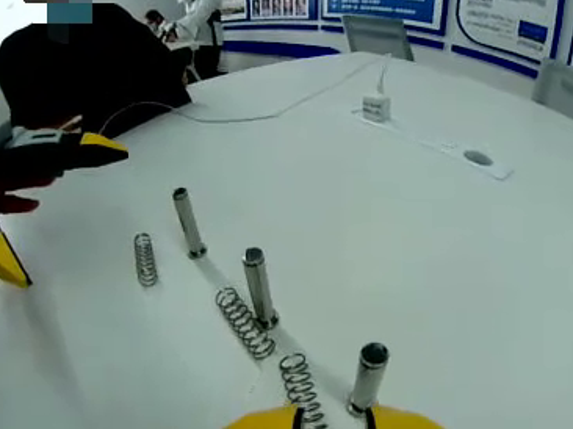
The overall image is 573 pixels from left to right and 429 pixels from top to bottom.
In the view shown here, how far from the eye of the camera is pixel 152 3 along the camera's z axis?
3.45m

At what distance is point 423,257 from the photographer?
0.779ft

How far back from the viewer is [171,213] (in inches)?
12.21

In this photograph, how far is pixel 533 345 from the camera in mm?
160

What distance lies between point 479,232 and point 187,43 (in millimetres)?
2330

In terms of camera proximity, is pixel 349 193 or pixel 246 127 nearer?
pixel 349 193

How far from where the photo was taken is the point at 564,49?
3.929 ft

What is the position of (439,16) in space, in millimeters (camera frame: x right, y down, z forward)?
(957, -1384, 1770)

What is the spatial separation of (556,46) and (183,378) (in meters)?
2.18

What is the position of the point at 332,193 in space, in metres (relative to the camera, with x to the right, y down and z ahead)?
(0.044, -0.021, 0.317)

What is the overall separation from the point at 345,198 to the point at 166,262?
0.17 meters

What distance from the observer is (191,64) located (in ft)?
7.02

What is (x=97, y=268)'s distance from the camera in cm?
25.4

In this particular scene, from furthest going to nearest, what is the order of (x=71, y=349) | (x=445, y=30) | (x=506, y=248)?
(x=445, y=30) → (x=506, y=248) → (x=71, y=349)

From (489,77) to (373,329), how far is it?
2.17 metres

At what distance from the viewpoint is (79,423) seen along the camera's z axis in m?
0.14

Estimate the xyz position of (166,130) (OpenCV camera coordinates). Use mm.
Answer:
(-199, -139, 507)

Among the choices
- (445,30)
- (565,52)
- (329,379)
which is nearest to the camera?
(329,379)

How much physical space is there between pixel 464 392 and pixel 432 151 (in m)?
0.32

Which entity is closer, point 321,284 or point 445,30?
point 321,284

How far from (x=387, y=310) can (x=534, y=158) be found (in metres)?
0.38

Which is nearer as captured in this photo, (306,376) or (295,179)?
(306,376)

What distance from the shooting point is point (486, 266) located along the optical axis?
222 mm
